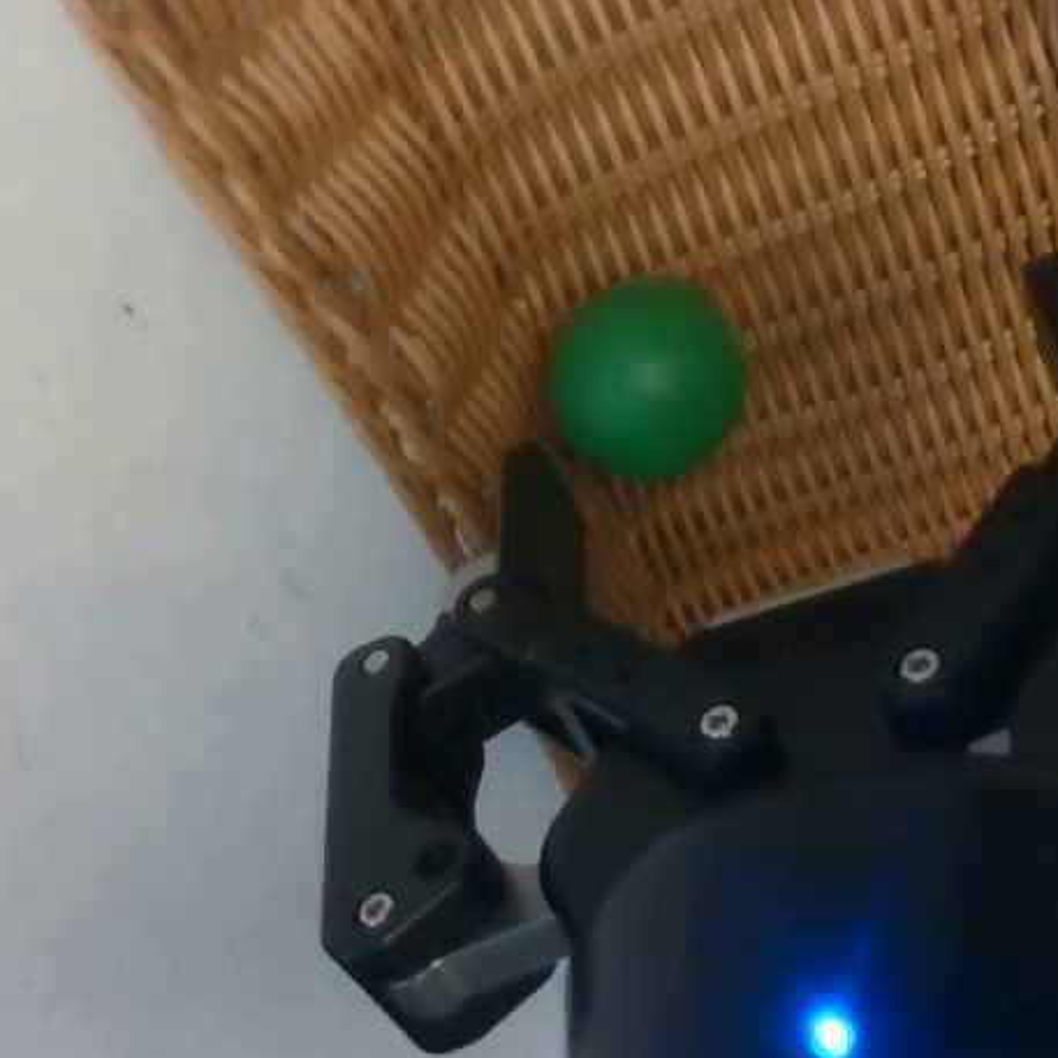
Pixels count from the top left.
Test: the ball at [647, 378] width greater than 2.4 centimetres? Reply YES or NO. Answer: YES
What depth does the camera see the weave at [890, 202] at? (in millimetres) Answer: I'd estimate 321 millimetres.
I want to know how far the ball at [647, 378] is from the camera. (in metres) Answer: Estimated at 0.309 metres.
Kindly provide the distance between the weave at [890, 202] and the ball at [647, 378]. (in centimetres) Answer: Around 7.0 centimetres.
